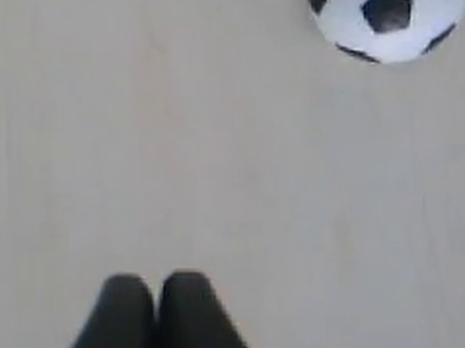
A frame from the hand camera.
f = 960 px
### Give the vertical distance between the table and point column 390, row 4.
About 3.2 centimetres.

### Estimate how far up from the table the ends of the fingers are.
About 9.8 centimetres.

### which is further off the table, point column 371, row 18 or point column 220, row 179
Point column 371, row 18.

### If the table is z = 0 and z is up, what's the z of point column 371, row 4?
About 3.0 centimetres.

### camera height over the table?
About 21.8 centimetres.

